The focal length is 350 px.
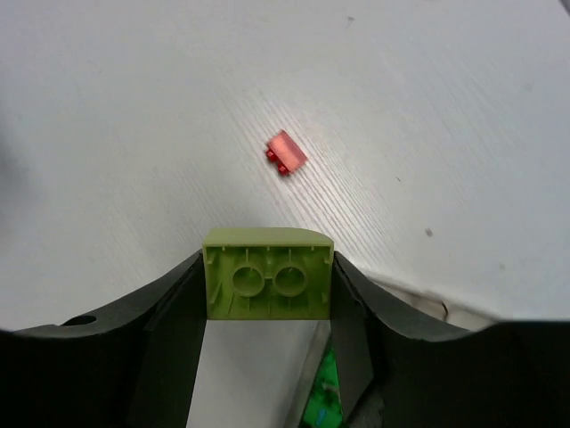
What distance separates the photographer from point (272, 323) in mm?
315

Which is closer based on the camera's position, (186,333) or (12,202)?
(186,333)

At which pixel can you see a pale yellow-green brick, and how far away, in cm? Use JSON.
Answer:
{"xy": [268, 283], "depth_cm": 13.5}

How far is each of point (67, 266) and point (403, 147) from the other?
0.32m

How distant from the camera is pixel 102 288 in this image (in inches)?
12.41

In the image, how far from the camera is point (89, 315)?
0.08m

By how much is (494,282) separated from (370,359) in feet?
0.96

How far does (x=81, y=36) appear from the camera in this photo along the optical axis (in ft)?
1.03

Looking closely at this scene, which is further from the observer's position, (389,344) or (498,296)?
(498,296)

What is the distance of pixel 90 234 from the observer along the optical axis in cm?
31.5

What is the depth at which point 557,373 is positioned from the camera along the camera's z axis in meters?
0.03

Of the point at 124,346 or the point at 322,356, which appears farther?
the point at 322,356

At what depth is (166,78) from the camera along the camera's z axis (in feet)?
1.03

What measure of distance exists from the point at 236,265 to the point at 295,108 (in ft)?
0.71

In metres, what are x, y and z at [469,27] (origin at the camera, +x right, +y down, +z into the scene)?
(0.167, -0.173, 0.311)

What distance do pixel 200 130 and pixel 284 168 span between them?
88mm

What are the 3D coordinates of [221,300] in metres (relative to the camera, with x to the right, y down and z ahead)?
(-0.025, 0.031, 0.134)

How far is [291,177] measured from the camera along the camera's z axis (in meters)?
0.31
